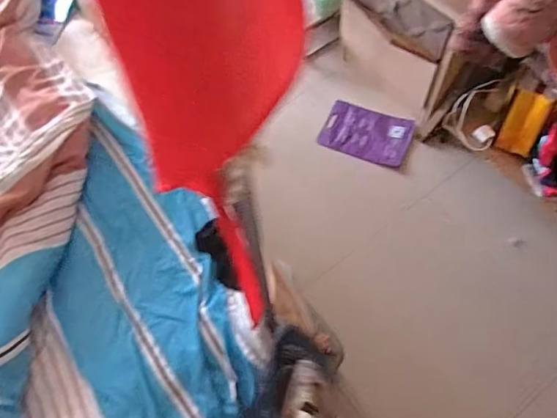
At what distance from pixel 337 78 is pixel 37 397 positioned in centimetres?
143.3

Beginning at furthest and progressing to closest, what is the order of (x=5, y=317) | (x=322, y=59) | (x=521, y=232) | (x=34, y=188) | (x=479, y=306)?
(x=322, y=59) > (x=479, y=306) > (x=521, y=232) > (x=34, y=188) > (x=5, y=317)

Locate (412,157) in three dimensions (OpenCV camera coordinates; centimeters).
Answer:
(46.9, -18.0, 149.9)

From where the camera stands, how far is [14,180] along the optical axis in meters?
0.813

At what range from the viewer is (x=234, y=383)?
71.8 centimetres

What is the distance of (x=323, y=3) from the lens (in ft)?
5.008

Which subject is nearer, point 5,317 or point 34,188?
point 5,317

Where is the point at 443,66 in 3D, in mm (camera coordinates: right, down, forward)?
(485, -419, 1262)

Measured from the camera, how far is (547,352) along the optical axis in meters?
1.294

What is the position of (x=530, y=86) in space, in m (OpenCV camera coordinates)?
(0.692, -0.336, 1.177)

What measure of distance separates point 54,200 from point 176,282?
30.2cm

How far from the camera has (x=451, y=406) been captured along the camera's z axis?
4.874ft

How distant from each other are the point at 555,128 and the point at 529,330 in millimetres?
623

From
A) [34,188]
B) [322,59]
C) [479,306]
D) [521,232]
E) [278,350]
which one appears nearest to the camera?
[278,350]

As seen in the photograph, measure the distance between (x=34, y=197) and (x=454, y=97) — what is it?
1.186 m

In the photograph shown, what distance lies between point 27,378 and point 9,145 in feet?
1.606

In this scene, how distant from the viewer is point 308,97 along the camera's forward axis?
178.0 cm

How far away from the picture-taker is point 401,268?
1.619 metres

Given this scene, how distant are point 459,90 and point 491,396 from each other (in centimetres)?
99.1

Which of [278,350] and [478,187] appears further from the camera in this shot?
[478,187]

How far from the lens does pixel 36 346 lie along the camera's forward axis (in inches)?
30.03

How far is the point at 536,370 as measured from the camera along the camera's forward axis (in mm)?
1317

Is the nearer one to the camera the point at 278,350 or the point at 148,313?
the point at 278,350
